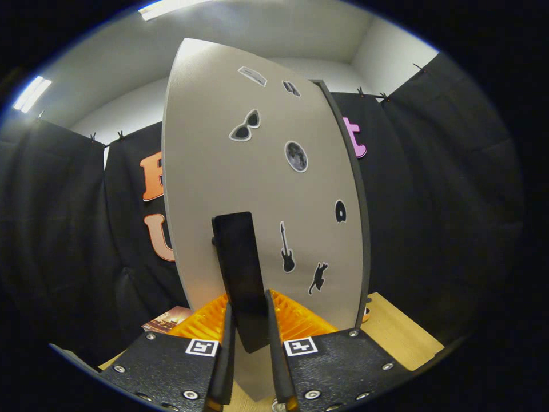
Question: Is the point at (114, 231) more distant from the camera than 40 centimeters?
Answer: yes

